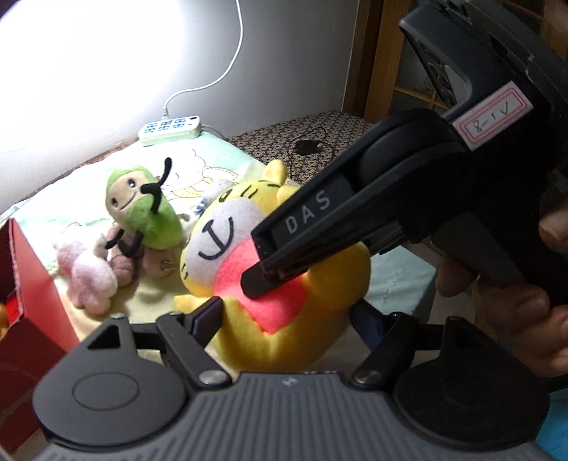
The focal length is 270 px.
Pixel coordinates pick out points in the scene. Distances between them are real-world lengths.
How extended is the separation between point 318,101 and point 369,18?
519mm

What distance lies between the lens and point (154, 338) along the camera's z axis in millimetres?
89

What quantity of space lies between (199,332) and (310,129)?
1006 mm

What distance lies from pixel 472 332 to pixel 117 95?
2.556ft

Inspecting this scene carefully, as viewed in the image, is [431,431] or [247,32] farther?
[247,32]

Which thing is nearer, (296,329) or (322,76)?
(296,329)

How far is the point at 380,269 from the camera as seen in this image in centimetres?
32.7

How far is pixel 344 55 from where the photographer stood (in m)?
1.047

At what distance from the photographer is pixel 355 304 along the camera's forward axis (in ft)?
0.435

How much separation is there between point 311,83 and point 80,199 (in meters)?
0.995

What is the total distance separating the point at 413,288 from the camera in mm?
306

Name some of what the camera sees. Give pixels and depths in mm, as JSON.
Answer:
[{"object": "tiger plush", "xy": [302, 319], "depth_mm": 133}]

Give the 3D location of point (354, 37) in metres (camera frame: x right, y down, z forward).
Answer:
(0.300, -0.967, 0.996)

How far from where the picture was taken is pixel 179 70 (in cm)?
59.3

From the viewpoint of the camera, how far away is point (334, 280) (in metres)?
0.124

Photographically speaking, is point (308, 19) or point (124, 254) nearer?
point (124, 254)

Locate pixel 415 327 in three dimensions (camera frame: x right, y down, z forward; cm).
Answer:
(4.8, 3.6, 9.0)

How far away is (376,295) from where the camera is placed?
296 mm
